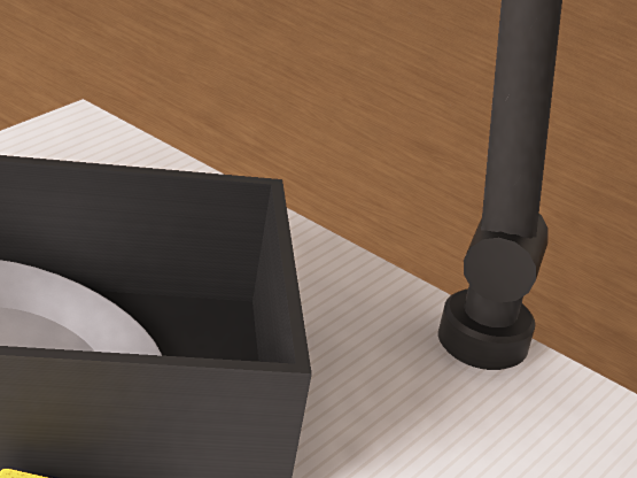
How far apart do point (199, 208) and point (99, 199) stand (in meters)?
0.081

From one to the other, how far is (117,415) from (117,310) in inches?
8.20

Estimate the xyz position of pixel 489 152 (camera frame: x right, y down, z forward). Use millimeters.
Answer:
(136, -69, 1179)

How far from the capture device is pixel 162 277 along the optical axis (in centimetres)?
125.5

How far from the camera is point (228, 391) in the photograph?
1.010 meters

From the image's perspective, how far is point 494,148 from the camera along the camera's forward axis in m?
1.170

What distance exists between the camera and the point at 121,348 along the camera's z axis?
1.176 m

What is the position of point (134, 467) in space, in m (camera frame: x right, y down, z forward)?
(-0.127, 0.158, 1.037)

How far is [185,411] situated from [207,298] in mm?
264

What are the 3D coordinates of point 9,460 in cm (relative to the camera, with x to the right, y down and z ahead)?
(-21.0, 15.1, 102.3)

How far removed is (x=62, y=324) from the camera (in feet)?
3.892

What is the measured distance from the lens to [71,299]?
3.958ft

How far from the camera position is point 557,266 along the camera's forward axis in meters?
2.824

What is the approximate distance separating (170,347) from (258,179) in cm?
15.4

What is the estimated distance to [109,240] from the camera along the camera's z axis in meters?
1.230

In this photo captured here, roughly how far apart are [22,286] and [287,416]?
28.6cm

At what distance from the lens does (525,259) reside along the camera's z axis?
1.191 meters
